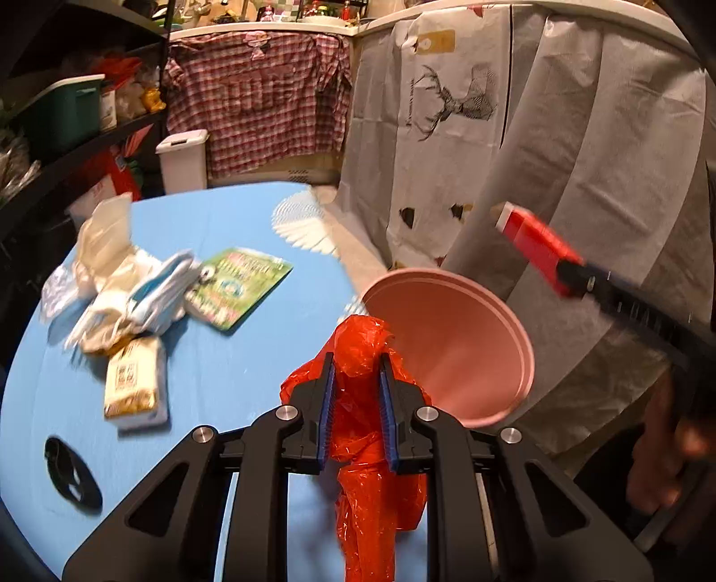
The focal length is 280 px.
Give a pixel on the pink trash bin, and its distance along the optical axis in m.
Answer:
(452,345), 0.459 m

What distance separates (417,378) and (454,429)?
489 millimetres

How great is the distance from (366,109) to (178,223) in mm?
801

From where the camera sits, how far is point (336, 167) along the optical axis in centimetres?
128.8

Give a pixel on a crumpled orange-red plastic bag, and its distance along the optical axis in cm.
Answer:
(365, 448), 10.1 cm

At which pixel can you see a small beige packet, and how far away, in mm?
(134,381), 148 mm

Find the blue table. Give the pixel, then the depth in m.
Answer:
[215,358], 0.211 m

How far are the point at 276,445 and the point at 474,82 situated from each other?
0.583 m

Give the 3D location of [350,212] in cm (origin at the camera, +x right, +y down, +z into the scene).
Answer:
(-3.2, -31.8, 108.4)

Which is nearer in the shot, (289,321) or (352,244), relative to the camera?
(289,321)

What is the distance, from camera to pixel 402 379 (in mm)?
101

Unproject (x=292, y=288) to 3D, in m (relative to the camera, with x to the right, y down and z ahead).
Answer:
(-0.070, -0.003, 0.290)

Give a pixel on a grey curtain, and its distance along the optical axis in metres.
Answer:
(560, 156), 0.289 metres

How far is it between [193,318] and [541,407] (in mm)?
486

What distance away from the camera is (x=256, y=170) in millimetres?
1160

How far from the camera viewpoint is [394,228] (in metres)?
0.740

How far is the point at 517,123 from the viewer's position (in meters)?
0.309

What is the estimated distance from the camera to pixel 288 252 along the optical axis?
0.338 m

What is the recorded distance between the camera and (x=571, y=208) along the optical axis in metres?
0.299

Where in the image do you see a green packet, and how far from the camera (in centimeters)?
(237, 286), 26.3 centimeters

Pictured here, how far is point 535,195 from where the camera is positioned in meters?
0.340

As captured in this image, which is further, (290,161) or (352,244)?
(290,161)

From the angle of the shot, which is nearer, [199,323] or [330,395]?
[330,395]
